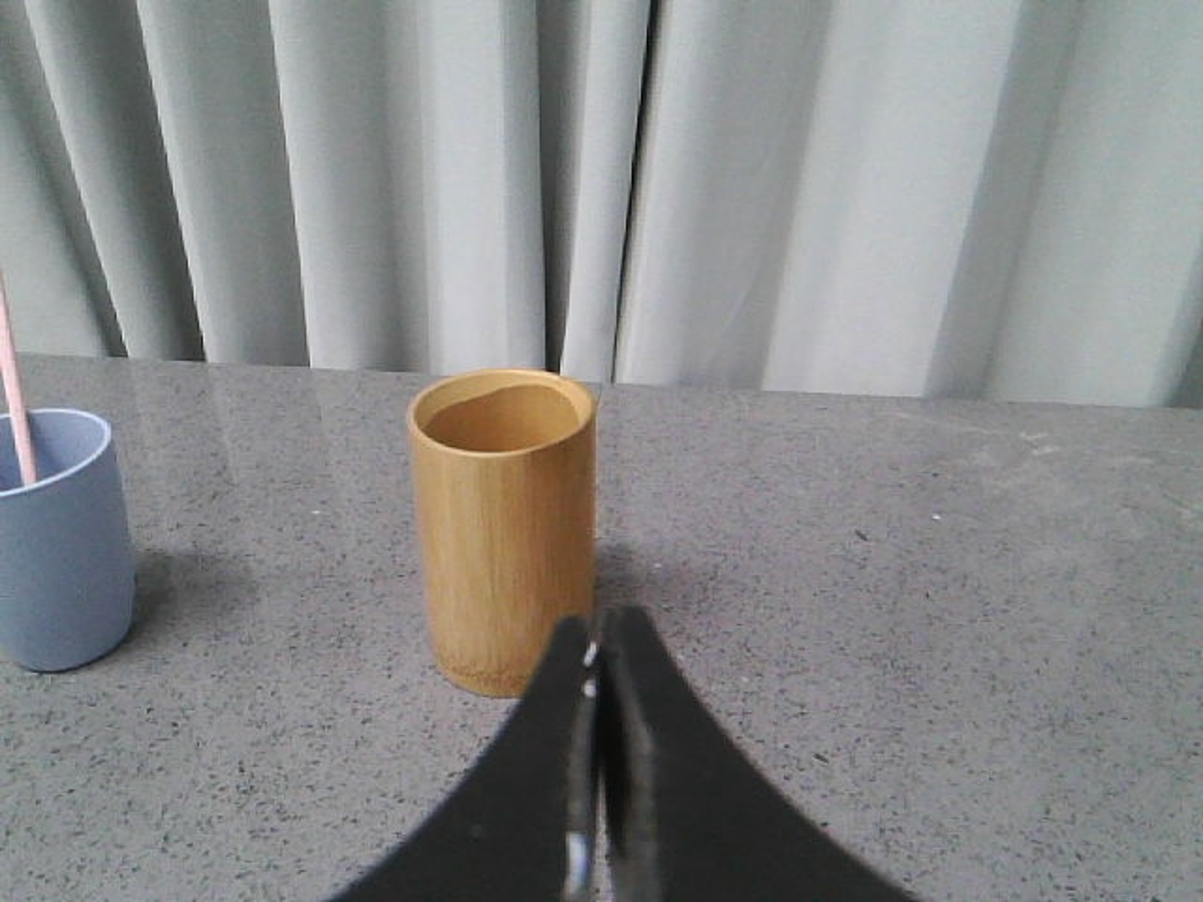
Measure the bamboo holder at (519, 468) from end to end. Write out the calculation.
Real size: about 14.6 cm
Edge pixels: (501, 371), (501, 694)
Size in the image = 694 - 371 = 323 px
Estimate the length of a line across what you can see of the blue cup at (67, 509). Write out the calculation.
Real size: about 11.9 cm
Edge pixels: (67, 410), (67, 668)
Size in the image = 668 - 410 = 258 px
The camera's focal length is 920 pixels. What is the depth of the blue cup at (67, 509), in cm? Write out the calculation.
Depth = focal length * real size / size in the image = 920 * 11.9 / 258 = 42.4 cm
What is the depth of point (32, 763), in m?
0.384
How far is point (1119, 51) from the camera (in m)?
0.613
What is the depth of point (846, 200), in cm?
67.0
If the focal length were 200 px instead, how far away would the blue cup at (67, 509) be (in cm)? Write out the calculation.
Depth = focal length * real size / size in the image = 200 * 11.9 / 258 = 9.2 cm
